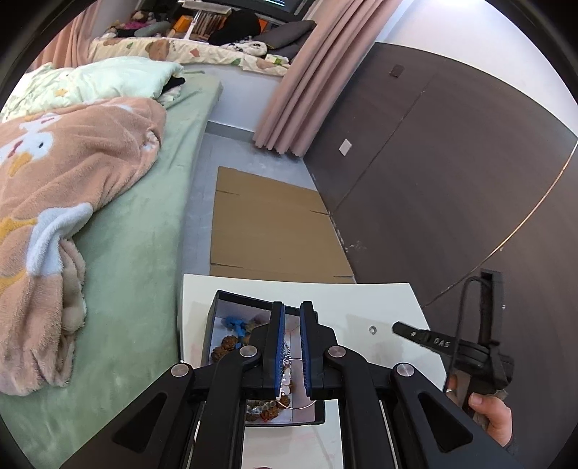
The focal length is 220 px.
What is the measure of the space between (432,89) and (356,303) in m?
1.081

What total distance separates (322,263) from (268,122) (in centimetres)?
100.2

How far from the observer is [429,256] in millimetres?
738

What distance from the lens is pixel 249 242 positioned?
942mm

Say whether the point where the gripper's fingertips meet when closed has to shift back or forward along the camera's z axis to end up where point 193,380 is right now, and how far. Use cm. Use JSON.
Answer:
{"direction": "back", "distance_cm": 7.3}

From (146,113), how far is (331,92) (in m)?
1.328

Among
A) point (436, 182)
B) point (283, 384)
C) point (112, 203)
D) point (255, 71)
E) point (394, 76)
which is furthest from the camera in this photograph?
point (255, 71)

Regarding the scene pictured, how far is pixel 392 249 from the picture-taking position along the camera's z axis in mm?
907

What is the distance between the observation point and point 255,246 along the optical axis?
0.942 meters

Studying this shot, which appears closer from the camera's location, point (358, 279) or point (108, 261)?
point (108, 261)

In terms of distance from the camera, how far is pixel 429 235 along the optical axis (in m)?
0.748

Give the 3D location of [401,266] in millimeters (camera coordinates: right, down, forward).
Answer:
(465, 67, 855)

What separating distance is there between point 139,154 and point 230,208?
71.3cm

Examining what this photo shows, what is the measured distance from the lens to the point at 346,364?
66 mm

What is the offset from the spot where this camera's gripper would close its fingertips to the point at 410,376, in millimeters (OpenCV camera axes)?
(37, 4, -77)

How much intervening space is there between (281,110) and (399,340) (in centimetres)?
144.0

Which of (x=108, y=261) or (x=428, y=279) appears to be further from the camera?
(x=428, y=279)

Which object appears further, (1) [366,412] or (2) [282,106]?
(2) [282,106]

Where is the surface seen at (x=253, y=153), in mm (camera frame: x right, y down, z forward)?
(-272, -702, 1471)

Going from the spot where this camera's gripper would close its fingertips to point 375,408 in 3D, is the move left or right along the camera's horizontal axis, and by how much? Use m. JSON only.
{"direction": "right", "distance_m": 0.022}

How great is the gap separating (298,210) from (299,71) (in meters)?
0.905

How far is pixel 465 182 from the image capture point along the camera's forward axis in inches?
23.91

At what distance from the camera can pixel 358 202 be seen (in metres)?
1.133

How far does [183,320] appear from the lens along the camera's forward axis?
8.27 inches

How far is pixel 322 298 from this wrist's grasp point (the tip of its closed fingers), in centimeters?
19.9

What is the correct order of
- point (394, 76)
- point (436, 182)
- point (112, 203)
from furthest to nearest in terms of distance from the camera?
point (394, 76), point (436, 182), point (112, 203)

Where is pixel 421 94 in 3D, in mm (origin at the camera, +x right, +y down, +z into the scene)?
(639, -769, 745)
